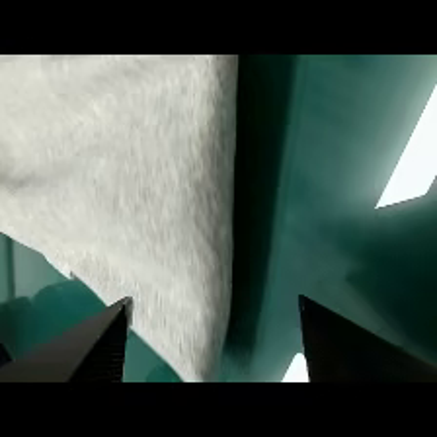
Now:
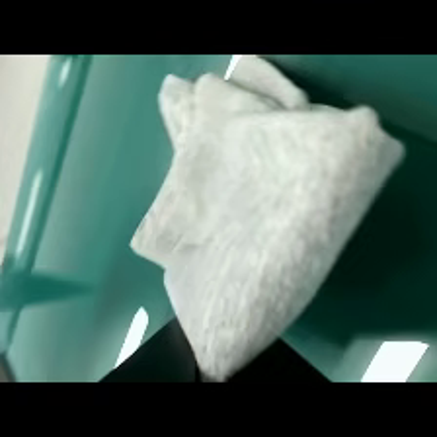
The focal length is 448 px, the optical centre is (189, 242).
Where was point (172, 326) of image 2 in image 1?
on the gripper
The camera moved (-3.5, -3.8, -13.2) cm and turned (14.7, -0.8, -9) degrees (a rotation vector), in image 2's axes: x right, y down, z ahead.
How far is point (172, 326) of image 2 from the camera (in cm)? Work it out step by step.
Same point in image 1: it moves with the camera, so can't triangulate
Estimated depth ≈ 13.7 cm
